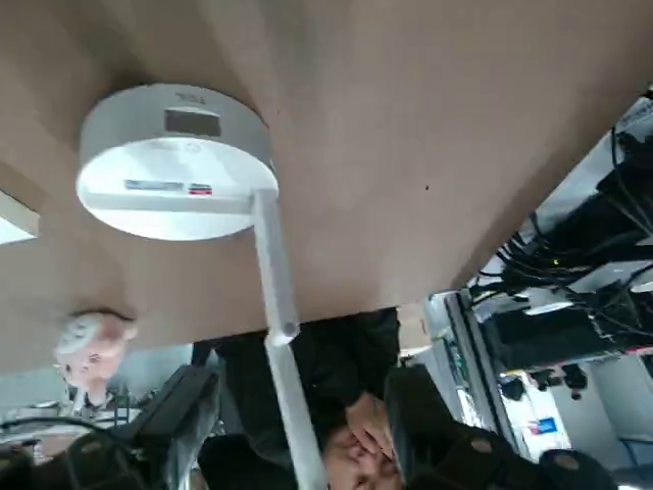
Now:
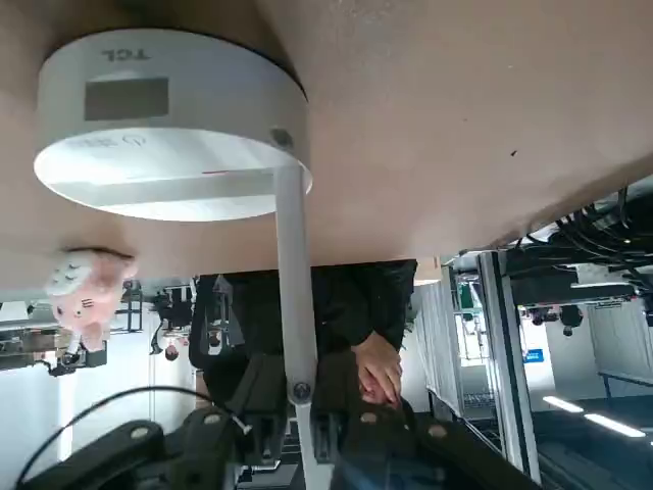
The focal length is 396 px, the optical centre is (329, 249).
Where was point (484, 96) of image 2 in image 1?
[384, 143]
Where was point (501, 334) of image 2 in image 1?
[476, 368]
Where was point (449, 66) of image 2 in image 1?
[353, 125]
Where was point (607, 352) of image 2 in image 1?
[622, 414]
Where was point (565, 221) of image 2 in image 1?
[503, 252]
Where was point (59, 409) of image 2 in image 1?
out of view
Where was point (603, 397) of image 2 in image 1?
[629, 466]
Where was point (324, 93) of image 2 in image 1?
[277, 149]
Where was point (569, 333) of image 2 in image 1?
[577, 396]
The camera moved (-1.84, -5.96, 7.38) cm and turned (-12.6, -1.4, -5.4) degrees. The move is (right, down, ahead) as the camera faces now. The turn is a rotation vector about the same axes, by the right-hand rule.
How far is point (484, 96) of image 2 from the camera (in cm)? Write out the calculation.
In image 1: (384, 143)
Lens distortion: small
Without the rotation = (384, 143) rotated by (12.6, 1.4, 5.4) degrees = (414, 48)
Parallax in x = 414 - 484 = -70 px
Pixels from centre = 414 - 329 = 85 px
Depth = (focal length * move right - pixels from centre * move ahead) / parallax = (396 * (-1.84) - 85 * 7.38) / (-70) = (-728.64 - 627.3) / (-70) = -1355.94 / (-70) = 19.4 cm
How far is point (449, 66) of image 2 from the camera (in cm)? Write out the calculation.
In image 1: (353, 125)
Lens distortion: small
Without the rotation = (353, 125) rotated by (12.6, 1.4, 5.4) degrees = (383, 24)
Parallax in x = 383 - 449 = -66 px
Pixels from centre = 383 - 329 = 54 px
Depth = (focal length * move right - pixels from centre * move ahead) / parallax = (396 * (-1.84) - 54 * 7.38) / (-66) = (-728.64 - 398.52) / (-66) = -1127.16 / (-66) = 17.1 cm
